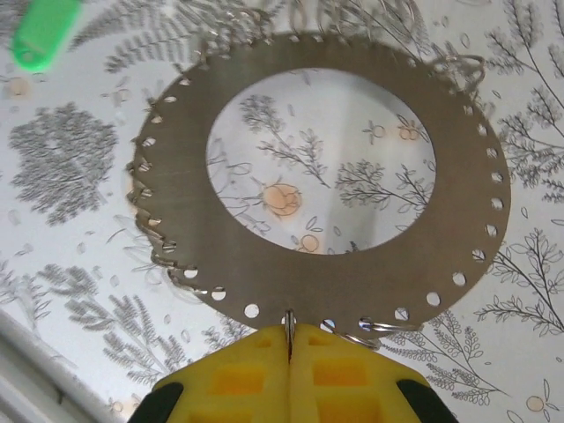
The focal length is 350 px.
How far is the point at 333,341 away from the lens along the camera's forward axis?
0.258 feet

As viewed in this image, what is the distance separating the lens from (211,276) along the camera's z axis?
15.2 centimetres

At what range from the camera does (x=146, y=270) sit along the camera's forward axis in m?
0.180

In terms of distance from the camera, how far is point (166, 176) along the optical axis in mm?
164

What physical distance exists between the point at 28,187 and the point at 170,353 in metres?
0.116

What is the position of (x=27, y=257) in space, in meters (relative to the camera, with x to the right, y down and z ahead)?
(-0.139, 0.025, 0.184)

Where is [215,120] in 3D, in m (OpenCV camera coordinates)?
(-0.034, -0.044, 0.168)

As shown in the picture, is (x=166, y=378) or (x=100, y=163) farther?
(x=100, y=163)

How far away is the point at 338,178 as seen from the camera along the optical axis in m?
0.170

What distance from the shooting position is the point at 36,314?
186 mm

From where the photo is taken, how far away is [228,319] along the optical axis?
0.588 ft

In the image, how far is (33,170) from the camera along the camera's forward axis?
18.0 centimetres

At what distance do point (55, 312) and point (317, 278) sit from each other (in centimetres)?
14.6

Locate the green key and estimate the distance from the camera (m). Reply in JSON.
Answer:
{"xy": [42, 33], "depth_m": 0.172}

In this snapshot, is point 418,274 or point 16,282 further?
point 16,282

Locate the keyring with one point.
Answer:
(172,194)

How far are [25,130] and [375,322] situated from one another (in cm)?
19.9

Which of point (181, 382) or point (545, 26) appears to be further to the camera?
point (545, 26)

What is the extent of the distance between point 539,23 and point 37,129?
0.252m
